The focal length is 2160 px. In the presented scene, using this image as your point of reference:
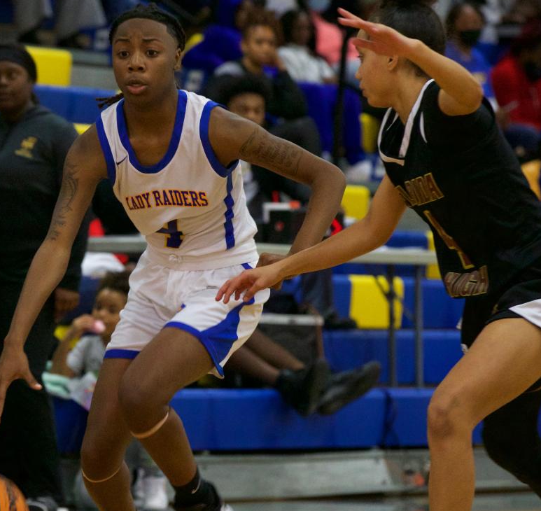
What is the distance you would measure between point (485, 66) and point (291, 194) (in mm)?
8345

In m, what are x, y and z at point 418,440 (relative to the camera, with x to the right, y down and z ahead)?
(0.95, 1.19, 13.85)

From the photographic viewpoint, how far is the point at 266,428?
12.9 metres

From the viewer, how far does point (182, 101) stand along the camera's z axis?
24.4 ft

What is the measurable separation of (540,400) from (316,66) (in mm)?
13079

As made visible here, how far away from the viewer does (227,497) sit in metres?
12.5

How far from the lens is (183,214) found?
290 inches

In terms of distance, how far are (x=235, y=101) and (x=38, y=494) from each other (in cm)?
364

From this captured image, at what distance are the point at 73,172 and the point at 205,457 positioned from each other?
5215 mm

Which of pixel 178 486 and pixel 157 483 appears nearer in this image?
pixel 178 486

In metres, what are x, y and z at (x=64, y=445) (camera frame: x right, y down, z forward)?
(-1.16, 1.07, 12.13)

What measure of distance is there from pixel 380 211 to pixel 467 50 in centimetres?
1476

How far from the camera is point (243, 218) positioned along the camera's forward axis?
7.70 meters

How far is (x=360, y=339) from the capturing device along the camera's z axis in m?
14.5

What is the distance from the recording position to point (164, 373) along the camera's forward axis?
6.88 meters

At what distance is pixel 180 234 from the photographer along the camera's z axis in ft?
24.6

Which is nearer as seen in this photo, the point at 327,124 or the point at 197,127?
the point at 197,127

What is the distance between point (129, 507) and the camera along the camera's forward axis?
740 centimetres

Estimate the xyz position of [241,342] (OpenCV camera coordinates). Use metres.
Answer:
(-0.10, 0.30, 7.45)

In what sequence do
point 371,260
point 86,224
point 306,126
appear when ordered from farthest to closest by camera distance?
point 306,126 > point 371,260 > point 86,224

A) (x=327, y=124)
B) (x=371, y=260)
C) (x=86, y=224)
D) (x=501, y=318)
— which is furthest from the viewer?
(x=327, y=124)

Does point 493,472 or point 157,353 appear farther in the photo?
point 493,472

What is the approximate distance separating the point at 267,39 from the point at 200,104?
9.05 m
